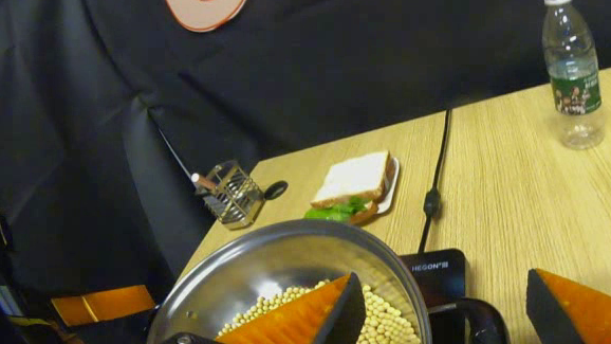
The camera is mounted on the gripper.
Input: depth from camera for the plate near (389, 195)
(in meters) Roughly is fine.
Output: ~0.44m
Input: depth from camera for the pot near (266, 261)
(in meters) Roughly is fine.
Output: ~0.32m
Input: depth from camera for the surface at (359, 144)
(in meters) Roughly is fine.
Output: ~0.63m
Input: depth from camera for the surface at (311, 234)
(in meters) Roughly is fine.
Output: ~0.28m
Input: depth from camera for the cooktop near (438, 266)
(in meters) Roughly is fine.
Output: ~0.26m
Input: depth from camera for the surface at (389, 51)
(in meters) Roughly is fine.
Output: ~0.59m
